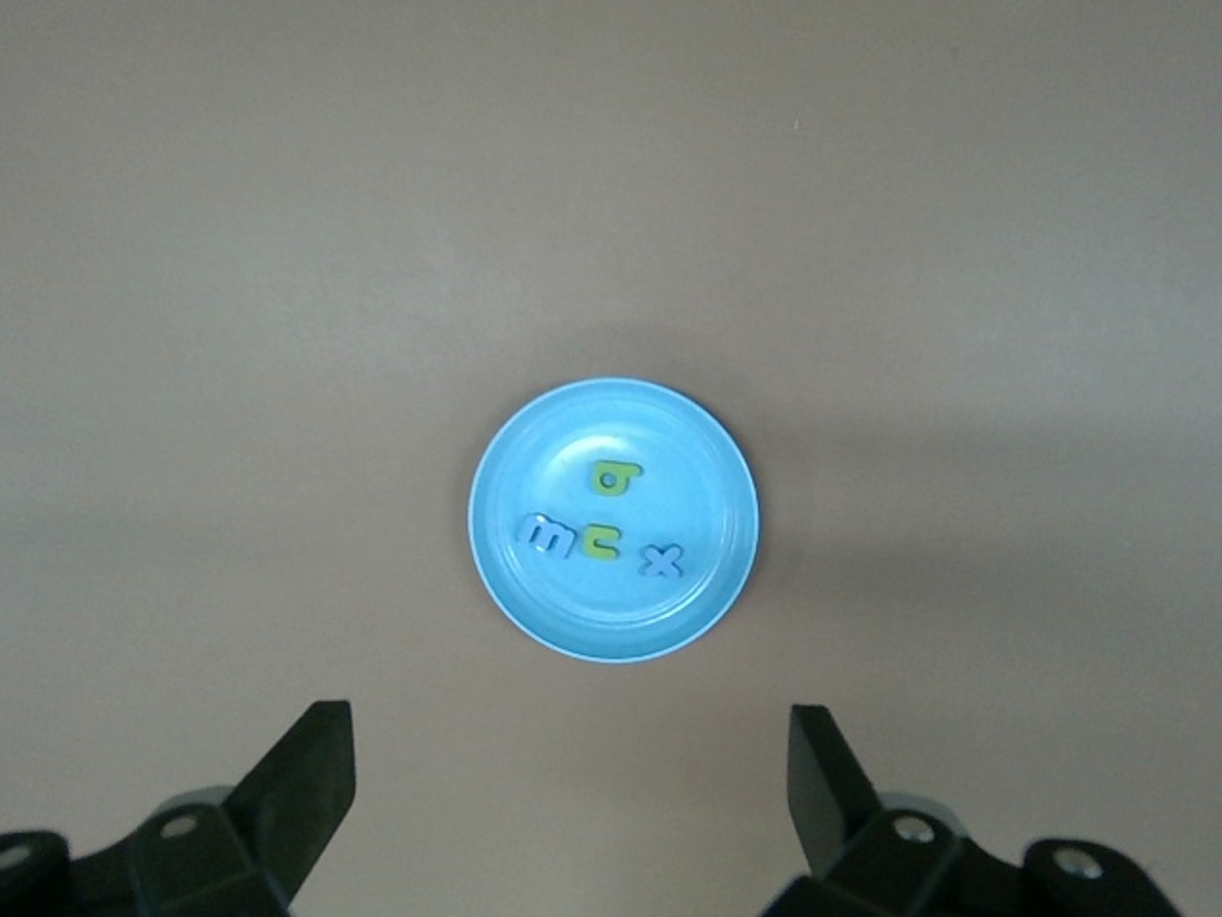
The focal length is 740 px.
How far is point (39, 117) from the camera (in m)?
0.520
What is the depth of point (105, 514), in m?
0.556
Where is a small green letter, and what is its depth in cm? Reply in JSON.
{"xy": [613, 476], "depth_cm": 52.7}
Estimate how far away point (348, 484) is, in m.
0.543
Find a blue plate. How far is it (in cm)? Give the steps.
Pixel: (613, 516)
Endpoints: (511, 418), (715, 622)
Size in pixels = √((715 − 511)² + (622 − 418)²) = 288 px
True size ≈ 20.0 cm
Distance from the camera = focal length × true size / size in pixels = 740 × 20.0 / 288 = 51.4 cm
